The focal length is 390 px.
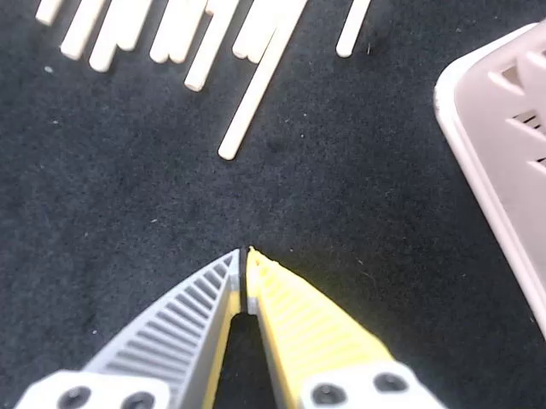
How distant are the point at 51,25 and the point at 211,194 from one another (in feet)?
0.293

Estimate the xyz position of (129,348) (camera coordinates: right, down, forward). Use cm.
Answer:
(-3.0, 3.3, 8.7)

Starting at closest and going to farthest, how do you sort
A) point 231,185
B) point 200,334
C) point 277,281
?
point 200,334 < point 277,281 < point 231,185

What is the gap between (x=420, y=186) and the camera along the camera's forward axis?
162mm

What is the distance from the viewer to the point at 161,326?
94mm

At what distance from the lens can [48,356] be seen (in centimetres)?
14.2

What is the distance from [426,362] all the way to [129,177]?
0.140m

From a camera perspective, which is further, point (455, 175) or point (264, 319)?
point (455, 175)

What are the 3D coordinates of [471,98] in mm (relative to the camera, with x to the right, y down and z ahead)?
(81, -40, 151)

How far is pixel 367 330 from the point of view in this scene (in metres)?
0.157

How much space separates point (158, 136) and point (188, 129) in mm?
12

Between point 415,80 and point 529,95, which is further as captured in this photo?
point 415,80

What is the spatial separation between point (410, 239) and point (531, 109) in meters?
0.063

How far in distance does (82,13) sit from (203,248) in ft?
0.338

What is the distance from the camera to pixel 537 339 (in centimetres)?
16.6

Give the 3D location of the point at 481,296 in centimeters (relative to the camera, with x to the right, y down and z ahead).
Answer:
(9.2, 4.1, 16.3)

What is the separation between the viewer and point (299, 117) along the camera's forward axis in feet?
0.517

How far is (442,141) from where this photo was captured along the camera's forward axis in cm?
16.5

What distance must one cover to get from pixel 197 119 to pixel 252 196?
0.038 metres

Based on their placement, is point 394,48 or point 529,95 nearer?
point 529,95

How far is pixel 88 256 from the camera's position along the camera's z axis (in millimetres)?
146

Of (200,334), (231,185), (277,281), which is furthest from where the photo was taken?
(231,185)

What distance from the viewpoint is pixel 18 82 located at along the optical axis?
147mm
